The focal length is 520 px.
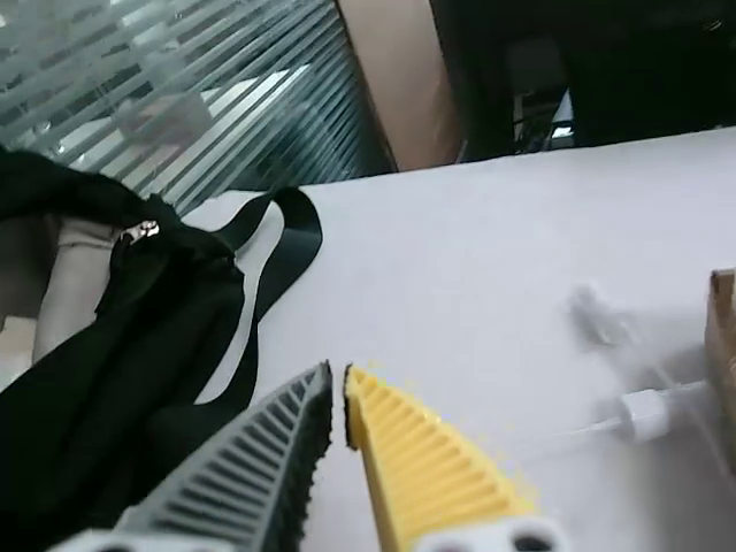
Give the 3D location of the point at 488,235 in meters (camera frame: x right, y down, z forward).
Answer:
(0.103, -0.029, 0.412)

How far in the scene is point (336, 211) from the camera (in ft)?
1.592

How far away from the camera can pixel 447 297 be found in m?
0.375

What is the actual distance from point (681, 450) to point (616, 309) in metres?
0.100

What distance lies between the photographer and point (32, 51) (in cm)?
65.3

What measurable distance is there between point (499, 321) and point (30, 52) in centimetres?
66.3

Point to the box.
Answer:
(725, 332)

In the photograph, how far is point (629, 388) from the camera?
0.289m

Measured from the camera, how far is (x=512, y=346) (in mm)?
331

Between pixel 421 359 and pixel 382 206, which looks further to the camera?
pixel 382 206

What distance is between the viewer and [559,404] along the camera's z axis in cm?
29.3

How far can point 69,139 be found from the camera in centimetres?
70.4

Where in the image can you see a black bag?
(125, 332)

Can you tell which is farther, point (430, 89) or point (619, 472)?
point (430, 89)

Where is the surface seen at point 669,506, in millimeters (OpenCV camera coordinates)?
(143, 108, 239)

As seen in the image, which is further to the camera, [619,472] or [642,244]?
[642,244]

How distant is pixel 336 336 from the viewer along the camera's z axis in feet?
1.222

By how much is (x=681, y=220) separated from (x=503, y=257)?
0.402 feet

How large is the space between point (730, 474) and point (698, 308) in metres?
0.109
